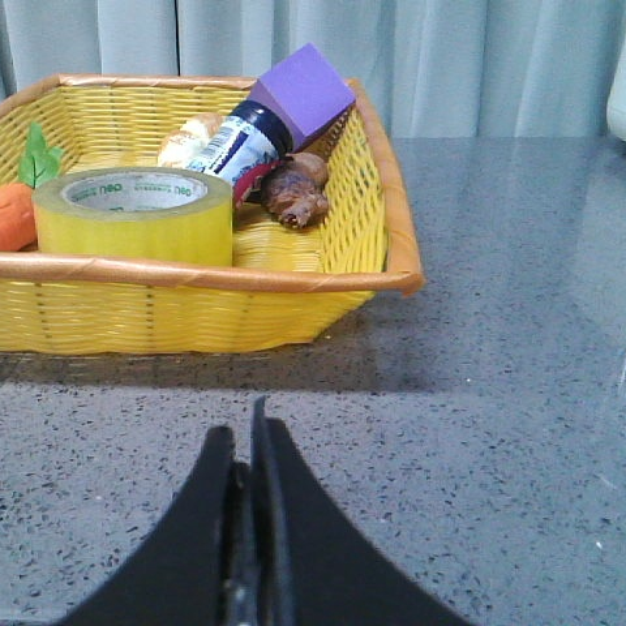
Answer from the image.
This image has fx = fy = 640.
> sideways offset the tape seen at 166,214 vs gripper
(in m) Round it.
0.04 m left
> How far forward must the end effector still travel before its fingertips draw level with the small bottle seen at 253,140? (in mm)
341 mm
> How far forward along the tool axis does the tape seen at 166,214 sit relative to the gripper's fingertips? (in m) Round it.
0.22 m
